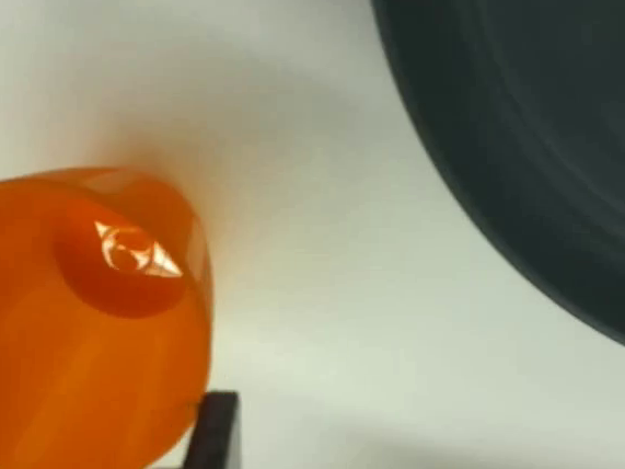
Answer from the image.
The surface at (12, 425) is 5.8 cm above the work surface.
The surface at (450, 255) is 0.0 cm above the work surface.
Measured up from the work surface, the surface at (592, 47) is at 1.8 cm.
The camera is 23.7 cm above the work surface.
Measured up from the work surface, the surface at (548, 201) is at 4.0 cm.
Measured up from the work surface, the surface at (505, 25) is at 2.6 cm.
